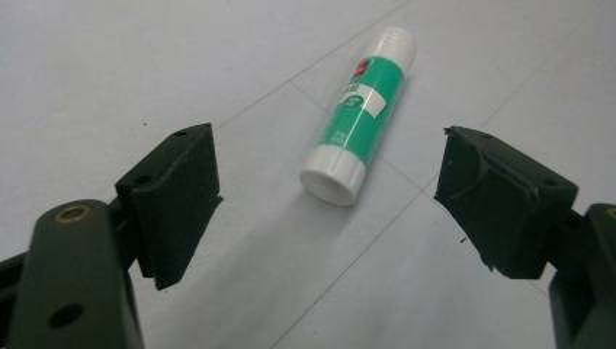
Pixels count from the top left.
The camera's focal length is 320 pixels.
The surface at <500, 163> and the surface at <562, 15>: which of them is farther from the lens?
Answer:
The surface at <562, 15>
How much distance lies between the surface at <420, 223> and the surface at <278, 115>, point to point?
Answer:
8.7 centimeters
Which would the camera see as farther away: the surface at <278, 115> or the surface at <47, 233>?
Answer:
The surface at <278, 115>
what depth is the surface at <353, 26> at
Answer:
20.1 centimeters
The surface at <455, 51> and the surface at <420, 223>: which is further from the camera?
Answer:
The surface at <455, 51>
